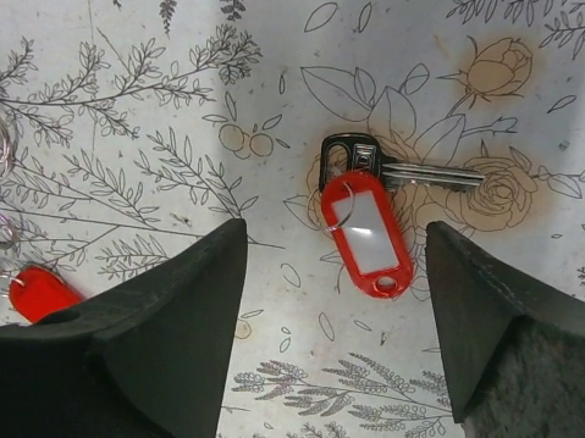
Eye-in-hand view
the oblong red plastic tag at (366, 234) offset left or right:
Right: 0.01 meters.
